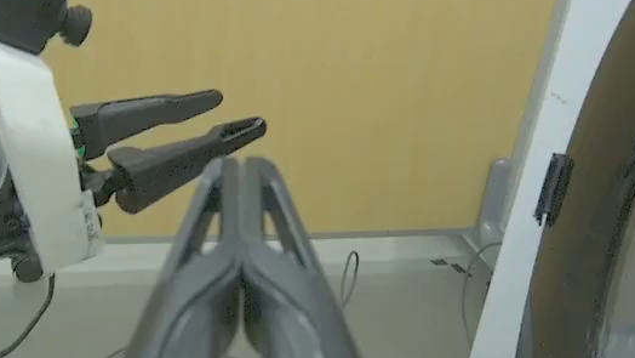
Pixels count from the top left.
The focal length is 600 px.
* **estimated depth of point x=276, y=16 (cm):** 104.5
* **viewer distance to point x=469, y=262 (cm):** 136.4
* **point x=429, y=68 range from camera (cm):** 122.9
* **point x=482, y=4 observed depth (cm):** 121.0
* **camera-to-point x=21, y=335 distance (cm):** 92.8
